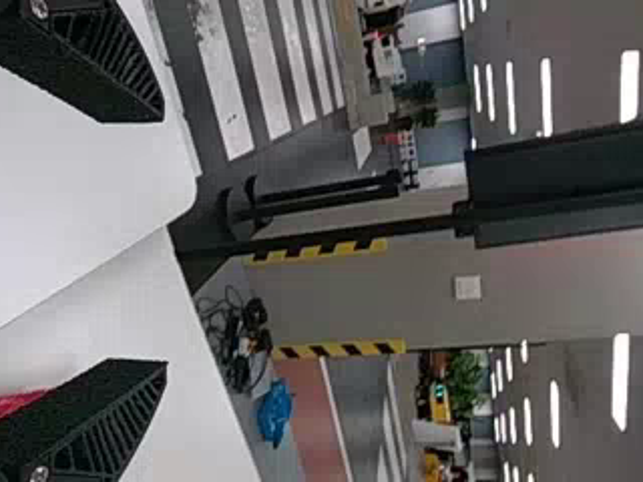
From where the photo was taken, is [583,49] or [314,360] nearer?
[314,360]

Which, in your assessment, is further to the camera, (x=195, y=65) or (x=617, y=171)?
(x=195, y=65)

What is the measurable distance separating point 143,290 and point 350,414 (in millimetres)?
4207

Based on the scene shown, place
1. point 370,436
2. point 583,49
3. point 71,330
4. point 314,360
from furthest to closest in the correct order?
point 370,436 > point 583,49 > point 314,360 > point 71,330

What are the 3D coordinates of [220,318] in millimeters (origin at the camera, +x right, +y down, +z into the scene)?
(-482, 368, 2079)

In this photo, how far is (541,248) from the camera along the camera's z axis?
2.072 meters

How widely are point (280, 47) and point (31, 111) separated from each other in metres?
3.440

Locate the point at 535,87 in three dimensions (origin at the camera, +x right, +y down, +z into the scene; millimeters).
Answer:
(3019, -2173, 6073)

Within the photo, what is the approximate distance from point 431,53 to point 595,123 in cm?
958.3

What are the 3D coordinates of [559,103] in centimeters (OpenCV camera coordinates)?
(286.4, -165.9, 517.0)

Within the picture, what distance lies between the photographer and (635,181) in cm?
125.8

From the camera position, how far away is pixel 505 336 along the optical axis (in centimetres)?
222.6

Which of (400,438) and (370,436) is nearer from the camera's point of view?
(370,436)

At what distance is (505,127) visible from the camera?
27.656 feet

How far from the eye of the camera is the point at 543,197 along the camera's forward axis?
51.79 inches

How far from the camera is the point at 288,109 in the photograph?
352.1 centimetres

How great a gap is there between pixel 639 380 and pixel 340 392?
2816 mm

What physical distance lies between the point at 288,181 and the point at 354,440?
270.7cm

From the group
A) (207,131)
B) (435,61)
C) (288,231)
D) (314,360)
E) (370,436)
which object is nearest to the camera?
(207,131)

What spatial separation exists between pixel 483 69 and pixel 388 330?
956.3cm

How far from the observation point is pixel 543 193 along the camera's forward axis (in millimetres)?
1316

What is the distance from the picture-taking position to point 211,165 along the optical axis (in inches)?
86.29

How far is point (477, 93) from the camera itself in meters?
11.141
